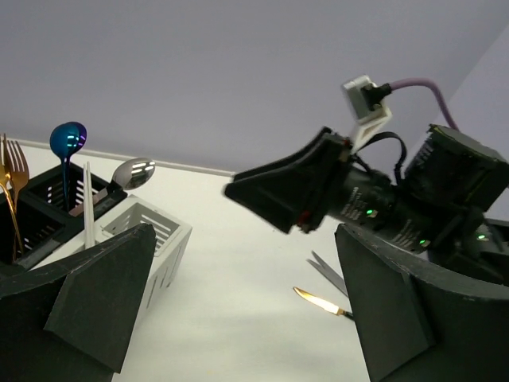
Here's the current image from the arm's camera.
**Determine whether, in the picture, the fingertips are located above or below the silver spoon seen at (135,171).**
below

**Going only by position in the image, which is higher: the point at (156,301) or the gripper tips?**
the gripper tips

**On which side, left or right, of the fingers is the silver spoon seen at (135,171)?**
left

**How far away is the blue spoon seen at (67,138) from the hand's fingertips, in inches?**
16in

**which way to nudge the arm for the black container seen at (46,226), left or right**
left

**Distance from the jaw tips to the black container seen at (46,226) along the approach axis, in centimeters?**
14cm

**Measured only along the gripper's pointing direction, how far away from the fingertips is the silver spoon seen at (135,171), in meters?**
0.24m

